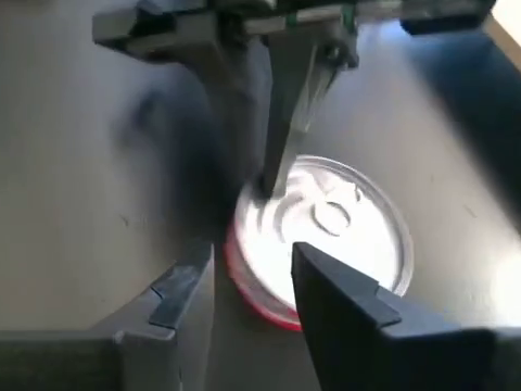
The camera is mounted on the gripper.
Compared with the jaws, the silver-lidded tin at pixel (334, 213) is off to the right.
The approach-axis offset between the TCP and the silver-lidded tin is 7.2 cm.
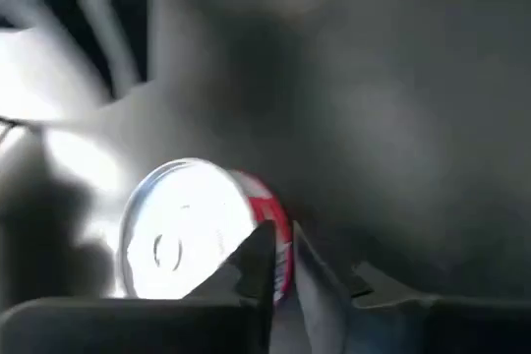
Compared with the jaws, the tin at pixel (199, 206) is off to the left.
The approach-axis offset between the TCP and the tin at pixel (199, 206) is 3.4 cm.
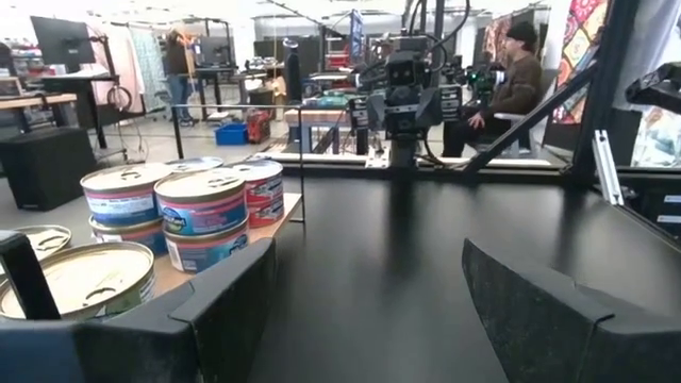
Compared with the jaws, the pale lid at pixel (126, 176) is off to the left.
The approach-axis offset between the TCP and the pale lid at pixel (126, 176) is 25.4 cm.
